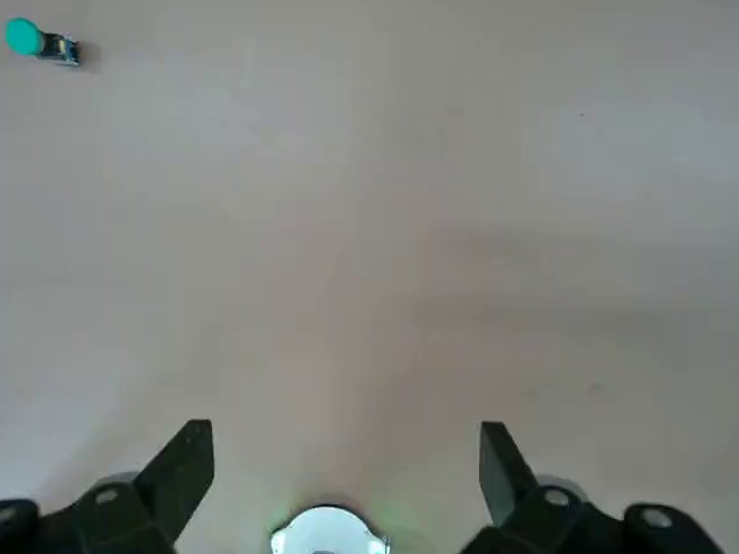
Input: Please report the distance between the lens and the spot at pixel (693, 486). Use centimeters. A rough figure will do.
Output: ~71 centimeters.
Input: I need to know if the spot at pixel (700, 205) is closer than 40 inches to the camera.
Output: Yes.
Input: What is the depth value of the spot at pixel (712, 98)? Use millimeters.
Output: ~581 millimeters.
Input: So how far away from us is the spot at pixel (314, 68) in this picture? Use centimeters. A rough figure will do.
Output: ~59 centimeters.
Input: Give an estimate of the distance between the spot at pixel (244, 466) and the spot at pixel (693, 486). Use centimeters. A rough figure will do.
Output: ~72 centimeters.
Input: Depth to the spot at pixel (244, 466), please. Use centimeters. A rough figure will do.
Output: ~73 centimeters.
